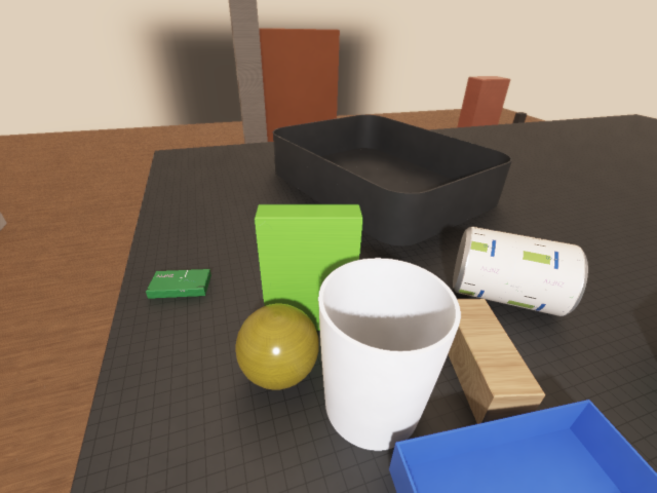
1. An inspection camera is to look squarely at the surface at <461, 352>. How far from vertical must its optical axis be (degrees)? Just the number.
90
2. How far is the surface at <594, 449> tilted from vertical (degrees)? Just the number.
1
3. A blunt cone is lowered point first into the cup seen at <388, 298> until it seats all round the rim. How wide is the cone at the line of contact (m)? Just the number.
0.082
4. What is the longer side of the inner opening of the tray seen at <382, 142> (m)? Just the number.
0.354
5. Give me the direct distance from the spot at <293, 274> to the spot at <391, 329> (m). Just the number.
0.094
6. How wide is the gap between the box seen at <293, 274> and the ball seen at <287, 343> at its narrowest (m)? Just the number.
0.012
